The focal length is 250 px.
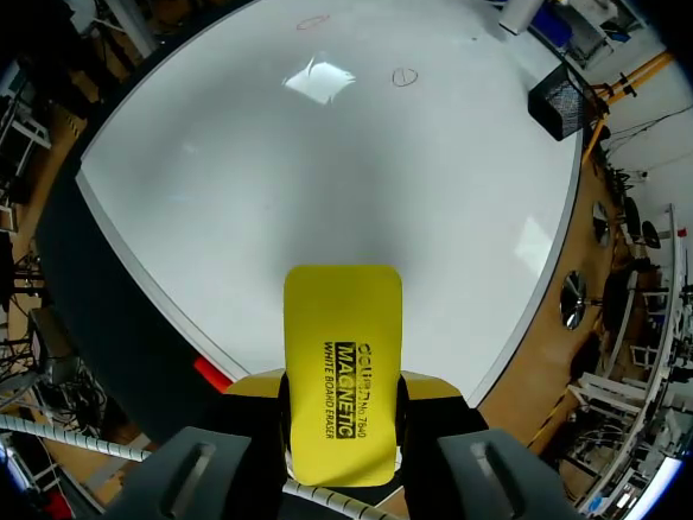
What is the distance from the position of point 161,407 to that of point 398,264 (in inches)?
10.90

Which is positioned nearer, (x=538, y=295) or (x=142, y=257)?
(x=142, y=257)

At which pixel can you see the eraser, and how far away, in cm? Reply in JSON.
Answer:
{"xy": [343, 355], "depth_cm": 9.7}

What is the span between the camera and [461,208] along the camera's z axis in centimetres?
21.3

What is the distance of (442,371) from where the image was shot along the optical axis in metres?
0.199

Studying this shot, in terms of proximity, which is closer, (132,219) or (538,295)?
(132,219)

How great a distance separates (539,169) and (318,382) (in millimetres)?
333

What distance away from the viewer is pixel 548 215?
22.6 centimetres

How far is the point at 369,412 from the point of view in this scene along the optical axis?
0.297ft

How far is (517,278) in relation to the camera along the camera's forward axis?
21.4 centimetres

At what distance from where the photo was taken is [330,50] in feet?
0.722

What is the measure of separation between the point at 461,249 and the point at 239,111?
0.837 feet

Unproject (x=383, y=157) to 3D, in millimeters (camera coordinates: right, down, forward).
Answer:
(34, -93, 211)

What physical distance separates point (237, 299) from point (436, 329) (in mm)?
169

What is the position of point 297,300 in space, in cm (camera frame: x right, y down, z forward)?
(-2.0, 1.7, 10.2)

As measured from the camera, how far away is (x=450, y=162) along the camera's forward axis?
0.217 m

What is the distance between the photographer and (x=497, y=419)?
207 millimetres

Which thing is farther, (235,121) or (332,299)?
(235,121)
